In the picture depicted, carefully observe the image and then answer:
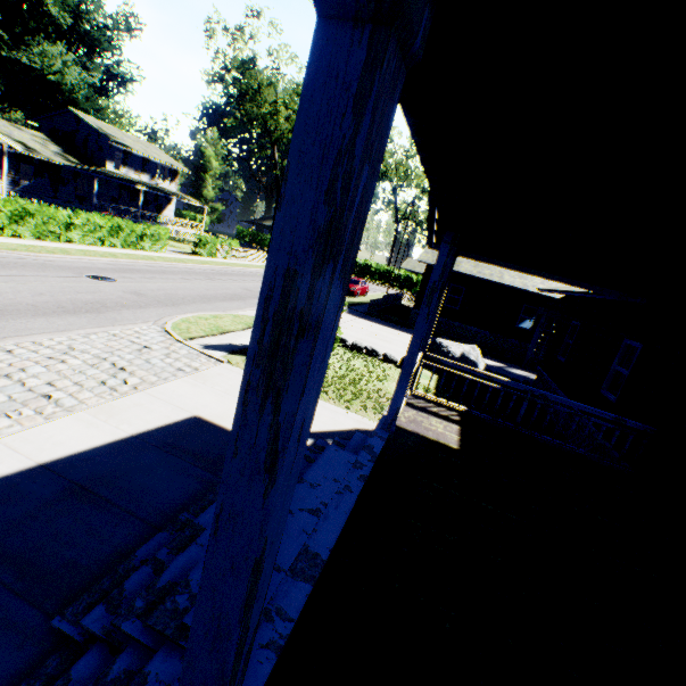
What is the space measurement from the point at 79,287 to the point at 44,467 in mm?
10837

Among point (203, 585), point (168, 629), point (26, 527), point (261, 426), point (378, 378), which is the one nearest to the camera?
point (261, 426)

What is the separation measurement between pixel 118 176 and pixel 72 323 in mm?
35496

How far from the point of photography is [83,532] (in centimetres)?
424

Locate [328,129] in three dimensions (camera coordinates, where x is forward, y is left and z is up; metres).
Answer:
(0.89, 0.04, 0.52)

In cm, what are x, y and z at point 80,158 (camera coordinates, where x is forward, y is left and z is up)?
(3814, 2703, 1898)

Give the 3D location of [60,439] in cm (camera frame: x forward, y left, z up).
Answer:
(562, 430, -148)

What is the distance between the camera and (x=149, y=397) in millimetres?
7454

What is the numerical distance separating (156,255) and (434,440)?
2493 cm

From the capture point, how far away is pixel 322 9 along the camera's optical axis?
846mm

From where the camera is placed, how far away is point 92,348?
880cm

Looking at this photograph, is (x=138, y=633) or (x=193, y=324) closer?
(x=138, y=633)

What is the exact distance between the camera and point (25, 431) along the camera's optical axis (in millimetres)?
5592

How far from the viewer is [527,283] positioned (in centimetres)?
2394

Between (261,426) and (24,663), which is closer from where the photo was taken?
(261,426)

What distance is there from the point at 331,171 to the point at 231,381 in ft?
29.0

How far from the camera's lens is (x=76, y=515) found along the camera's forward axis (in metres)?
4.42

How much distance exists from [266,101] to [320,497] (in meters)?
42.4

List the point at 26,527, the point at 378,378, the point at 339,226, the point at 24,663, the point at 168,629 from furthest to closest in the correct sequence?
the point at 378,378, the point at 26,527, the point at 24,663, the point at 168,629, the point at 339,226

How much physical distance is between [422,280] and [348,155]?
2631 centimetres

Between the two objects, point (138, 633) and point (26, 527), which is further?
point (26, 527)

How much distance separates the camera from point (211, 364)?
9.87 metres

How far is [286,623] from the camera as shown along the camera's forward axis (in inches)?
108
